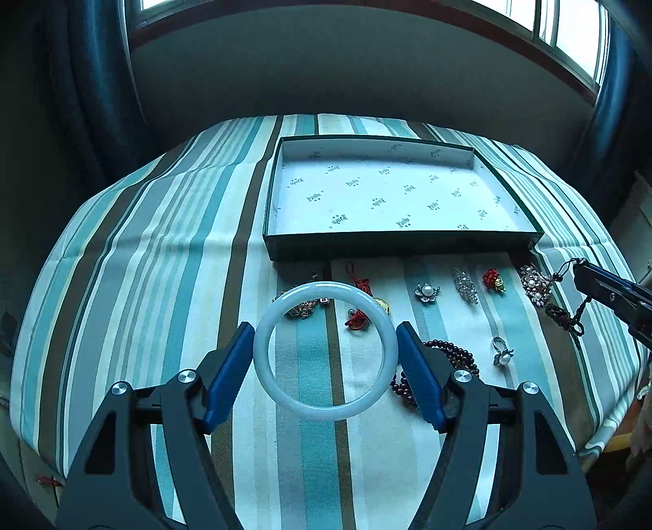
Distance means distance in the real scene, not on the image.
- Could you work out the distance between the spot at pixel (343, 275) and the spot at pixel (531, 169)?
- 624 mm
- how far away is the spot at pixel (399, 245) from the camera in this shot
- 227 mm
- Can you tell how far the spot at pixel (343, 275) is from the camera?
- 228 mm
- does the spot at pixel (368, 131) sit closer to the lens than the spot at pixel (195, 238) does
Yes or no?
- no
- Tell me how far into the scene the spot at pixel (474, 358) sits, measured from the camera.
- 175 mm
